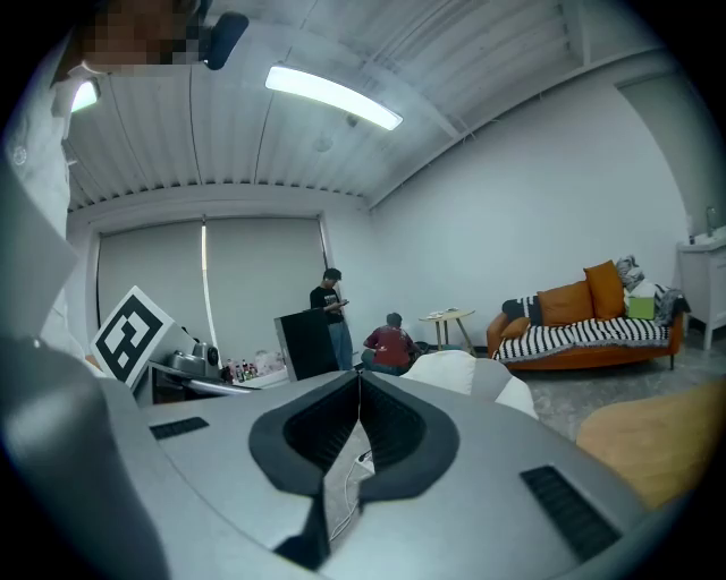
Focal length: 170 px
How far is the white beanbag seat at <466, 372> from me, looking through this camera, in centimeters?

98.3cm

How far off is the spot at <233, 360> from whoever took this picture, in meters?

1.754m

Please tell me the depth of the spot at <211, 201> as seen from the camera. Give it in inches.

65.1in

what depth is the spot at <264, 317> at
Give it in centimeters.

212.1cm

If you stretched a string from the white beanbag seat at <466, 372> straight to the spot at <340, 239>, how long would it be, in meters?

2.461m

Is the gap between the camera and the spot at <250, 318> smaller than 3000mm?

yes

